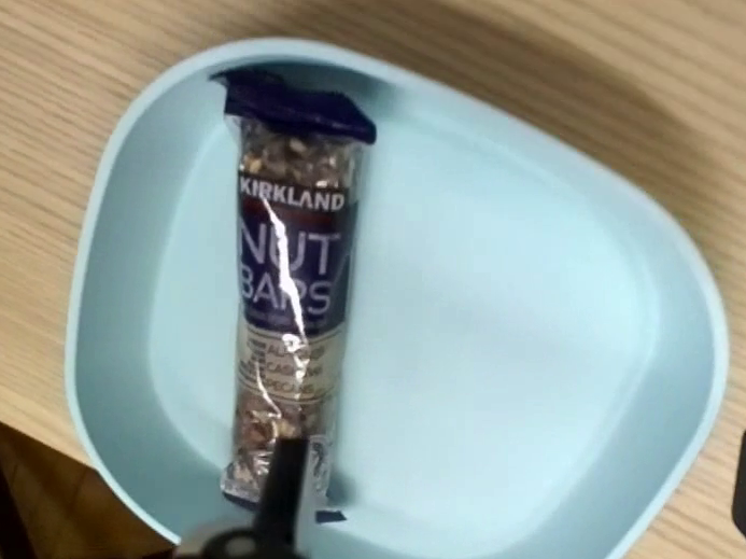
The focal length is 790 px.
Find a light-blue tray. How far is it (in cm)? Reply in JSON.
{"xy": [535, 369], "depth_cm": 24.6}
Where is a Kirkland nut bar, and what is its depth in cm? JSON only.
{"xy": [306, 129], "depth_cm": 20.4}
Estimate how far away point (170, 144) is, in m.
0.228
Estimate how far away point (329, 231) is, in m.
0.218
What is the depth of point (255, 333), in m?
0.235
